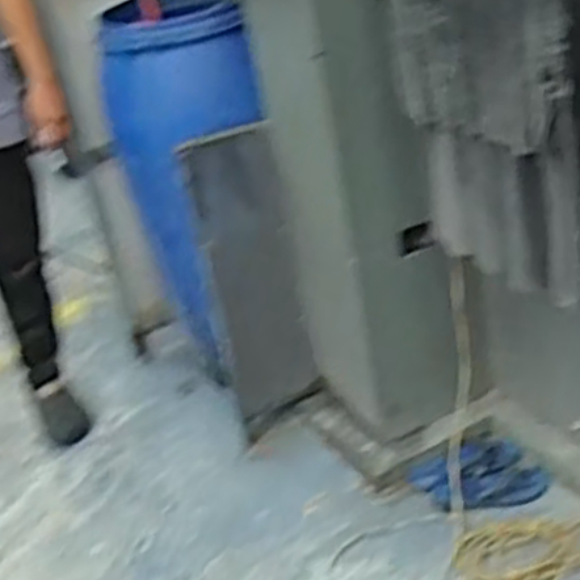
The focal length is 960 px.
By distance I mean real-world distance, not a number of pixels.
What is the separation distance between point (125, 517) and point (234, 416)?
0.327 m

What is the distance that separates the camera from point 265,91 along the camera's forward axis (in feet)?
6.048

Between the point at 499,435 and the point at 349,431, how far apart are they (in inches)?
12.88

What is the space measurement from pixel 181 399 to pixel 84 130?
0.681 meters

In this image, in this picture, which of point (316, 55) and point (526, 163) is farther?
point (316, 55)

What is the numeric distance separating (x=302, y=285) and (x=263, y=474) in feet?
1.389

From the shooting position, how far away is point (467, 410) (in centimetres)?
203.3

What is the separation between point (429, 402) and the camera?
6.693 ft

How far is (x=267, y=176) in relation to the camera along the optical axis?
6.321ft

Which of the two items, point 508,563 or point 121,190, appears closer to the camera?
point 508,563

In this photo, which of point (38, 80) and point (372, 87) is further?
point (38, 80)

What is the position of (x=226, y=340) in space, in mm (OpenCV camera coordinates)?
(-137, 110, 2123)

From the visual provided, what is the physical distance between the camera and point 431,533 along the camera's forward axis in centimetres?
186.0

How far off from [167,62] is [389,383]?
806 mm

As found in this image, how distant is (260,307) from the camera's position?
2.083 meters

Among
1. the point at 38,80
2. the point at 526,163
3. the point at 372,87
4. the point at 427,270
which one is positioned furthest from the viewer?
the point at 38,80

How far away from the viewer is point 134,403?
240.1 cm

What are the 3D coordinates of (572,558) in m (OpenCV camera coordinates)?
(0.509, 0.484, 1.699)

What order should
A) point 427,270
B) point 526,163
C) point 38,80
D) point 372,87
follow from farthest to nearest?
point 38,80, point 427,270, point 372,87, point 526,163

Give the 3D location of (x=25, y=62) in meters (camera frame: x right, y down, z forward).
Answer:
(-0.565, -0.491, 2.130)

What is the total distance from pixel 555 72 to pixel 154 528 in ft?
4.244

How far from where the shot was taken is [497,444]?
1.973 m

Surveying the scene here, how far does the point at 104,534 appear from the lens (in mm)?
2057
